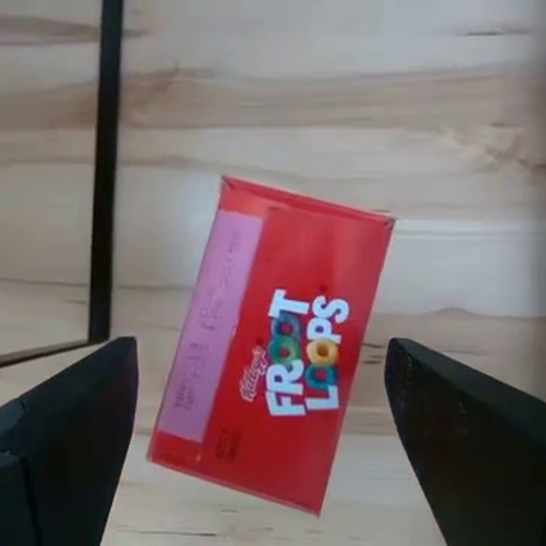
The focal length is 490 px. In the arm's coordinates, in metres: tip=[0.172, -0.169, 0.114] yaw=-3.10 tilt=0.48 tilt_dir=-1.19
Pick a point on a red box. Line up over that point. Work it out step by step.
Red box: pixel (266, 361)
Where the gripper would land: (265, 360)
Offset right in the picture ≈ 0.001 m
Offset up in the picture ≈ 0.000 m
Picture right, in the arm's axes = (cos(yaw), sin(yaw)) = (cos(-3.10), sin(-3.10)) = (-0.999, -0.042)
Picture up, in the arm's axes = (-sin(yaw), cos(yaw)) = (0.042, -0.999)
Move = offset right · picture right + offset up · picture up = 0.001 · (-0.999, -0.042) + 0.000 · (0.042, -0.999) = (-0.001, 0.000) m
New position = tip + move = (0.172, -0.169) + (-0.001, 0.000) = (0.171, -0.169) m
Length of the move = √((-0.001)² + 0.000²) = 0.001 m
Already lined up (within 0.02 m)? 0.001 < 0.02, so yes
